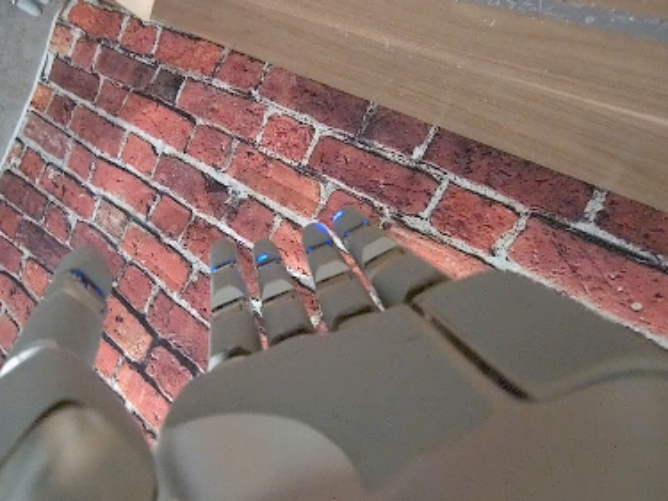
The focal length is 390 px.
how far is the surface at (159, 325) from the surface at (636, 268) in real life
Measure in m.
About 0.665 m
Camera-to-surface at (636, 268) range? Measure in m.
About 0.524 m
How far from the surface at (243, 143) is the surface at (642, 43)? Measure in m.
About 0.510 m
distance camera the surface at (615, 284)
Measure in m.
About 0.528 m
